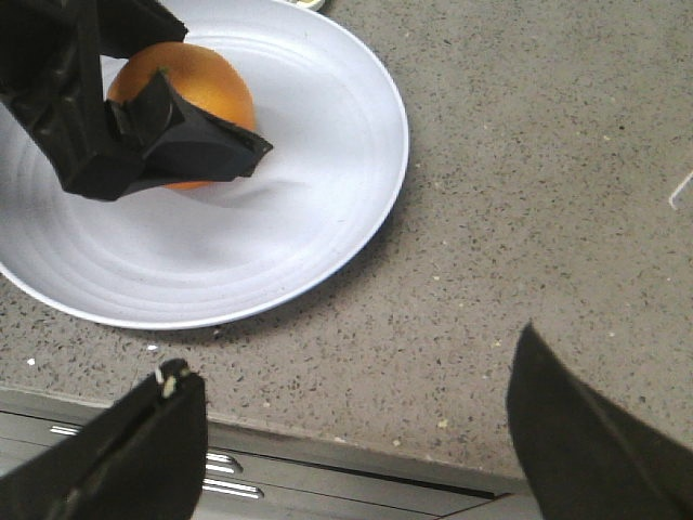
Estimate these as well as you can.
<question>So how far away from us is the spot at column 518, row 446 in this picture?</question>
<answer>Close to 0.111 m.</answer>
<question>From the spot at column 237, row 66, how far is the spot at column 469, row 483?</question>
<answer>roughly 0.271 m</answer>
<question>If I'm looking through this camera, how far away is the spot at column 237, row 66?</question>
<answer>I'd say 0.339 m.</answer>
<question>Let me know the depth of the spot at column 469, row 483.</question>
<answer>The depth is 0.244 m.</answer>
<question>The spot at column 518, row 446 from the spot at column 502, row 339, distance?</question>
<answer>Around 0.154 m.</answer>
